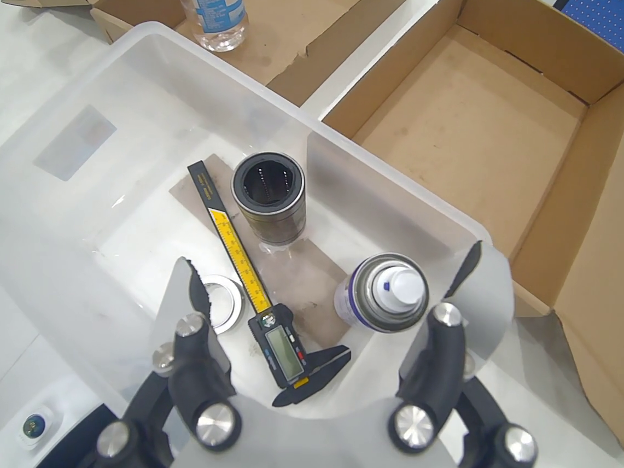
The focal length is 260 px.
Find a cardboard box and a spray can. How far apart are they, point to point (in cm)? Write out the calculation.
Cardboard box: at (498, 103), depth ≈ 29.5 cm
Spray can: at (384, 295), depth ≈ 12.5 cm
Offset across the image ≈ 26.1 cm
Depth offset = 29.5 - 12.5 = 17.0 cm
Straight-line distance = √(offset across the image² + depth offset²) = √(26.1² + 17.0²) = 31.1 cm
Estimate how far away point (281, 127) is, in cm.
19.1
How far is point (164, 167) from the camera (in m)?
0.258
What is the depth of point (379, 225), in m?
0.217
